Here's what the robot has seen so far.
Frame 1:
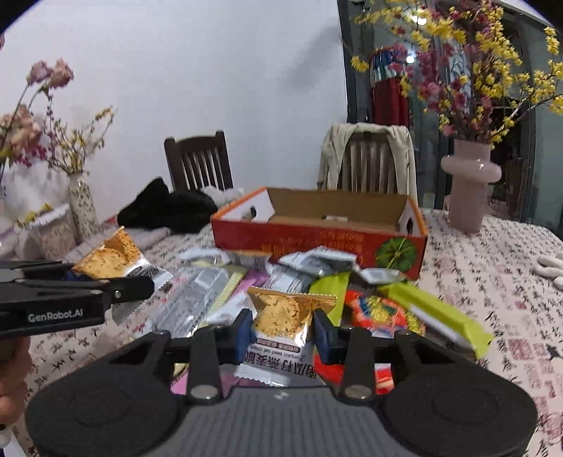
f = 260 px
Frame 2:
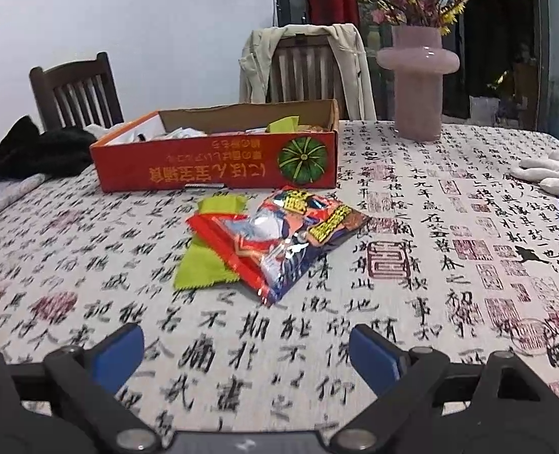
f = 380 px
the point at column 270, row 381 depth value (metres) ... 0.206
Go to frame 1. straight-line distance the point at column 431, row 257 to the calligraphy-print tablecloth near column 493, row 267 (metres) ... 0.123
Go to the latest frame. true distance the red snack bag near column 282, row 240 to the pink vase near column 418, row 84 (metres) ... 0.447
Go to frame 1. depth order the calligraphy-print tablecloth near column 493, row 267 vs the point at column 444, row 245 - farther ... point at column 444, row 245
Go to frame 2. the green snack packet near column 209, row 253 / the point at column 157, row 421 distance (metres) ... 0.144
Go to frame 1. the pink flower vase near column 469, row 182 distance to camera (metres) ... 0.434
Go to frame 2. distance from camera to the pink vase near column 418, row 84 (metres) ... 0.574
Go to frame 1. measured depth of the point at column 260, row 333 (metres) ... 0.121
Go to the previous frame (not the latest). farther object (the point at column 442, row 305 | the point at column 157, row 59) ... point at column 157, row 59
